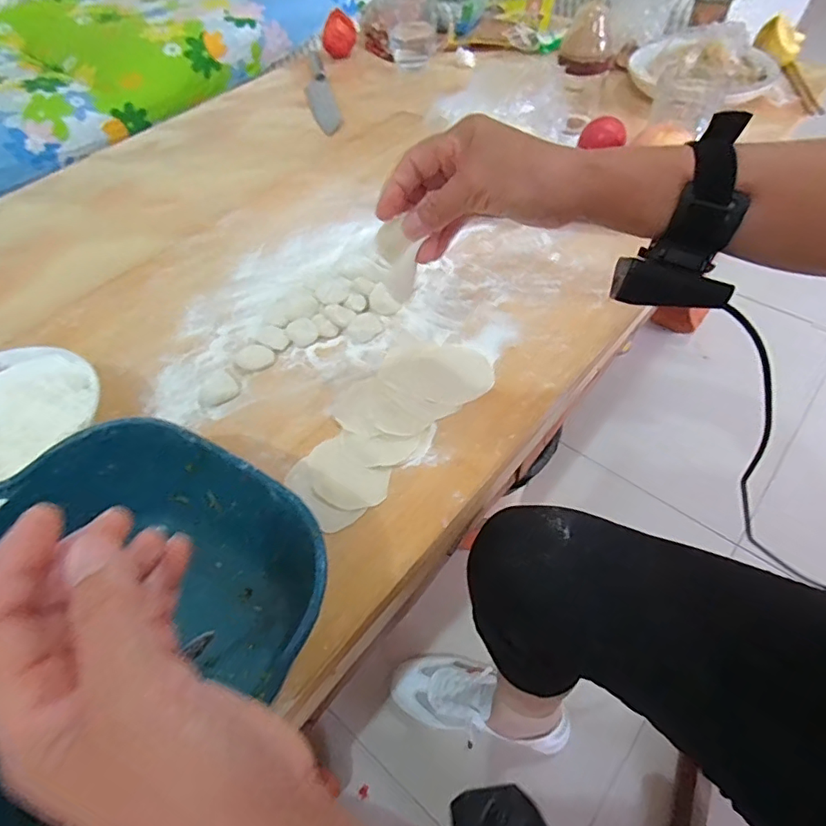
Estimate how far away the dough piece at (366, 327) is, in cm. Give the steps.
Edge pixels: (378, 315), (352, 342)
Actual size across the line of sight ≈ 3.4 cm
Size in pixels = √((378 − 352)² + (342 − 315)²) = 37 px
Focal length ≈ 530 px
Depth = focal length × actual size / size in pixels = 530 × 3.4 / 37 = 48.7 cm
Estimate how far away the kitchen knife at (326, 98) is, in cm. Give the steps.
Edge pixels: (308, 51), (337, 131)
Actual size across the line of sight ≈ 13.9 cm
Size in pixels = √((337 − 308)² + (131 − 51)²) = 85 px
Depth = focal length × actual size / size in pixels = 530 × 13.9 / 85 = 86.7 cm
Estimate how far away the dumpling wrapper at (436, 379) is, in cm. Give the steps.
Edge pixels: (381, 365), (494, 379)
Actual size across the line of sight ≈ 9.9 cm
Size in pixels = √((494 − 381)² + (379 − 365)²) = 114 px
Depth = focal length × actual size / size in pixels = 530 × 9.9 / 114 = 46.0 cm
